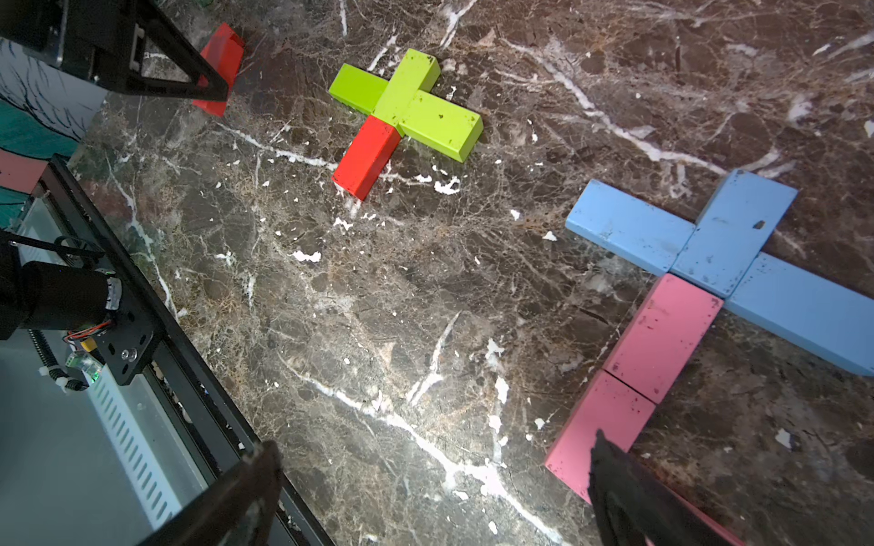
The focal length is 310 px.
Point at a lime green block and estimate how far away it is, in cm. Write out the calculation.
Location: (356, 88)
Edge pixels: (349, 105), (366, 71)
Span in pixels = √((366 − 349)² + (105 − 71)²) = 38 px
Physical span ≈ 3.2 cm
Depth = focal length × physical span / span in pixels = 310 × 3.2 / 38 = 26.1 cm
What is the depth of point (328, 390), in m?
0.244
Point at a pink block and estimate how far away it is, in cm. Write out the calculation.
Location: (660, 340)
Edge pixels: (630, 385), (694, 286)
Span in pixels = √((694 − 630)² + (385 − 286)²) = 118 px
Physical span ≈ 6.0 cm
Depth = focal length × physical span / span in pixels = 310 × 6.0 / 118 = 15.8 cm
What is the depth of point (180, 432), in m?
0.289
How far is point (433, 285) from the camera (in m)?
0.228
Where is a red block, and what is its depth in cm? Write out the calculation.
Location: (378, 139)
Edge pixels: (349, 146), (383, 167)
Span in pixels = √((383 − 349)² + (167 − 146)²) = 40 px
Physical span ≈ 3.3 cm
Depth = focal length × physical span / span in pixels = 310 × 3.3 / 40 = 25.6 cm
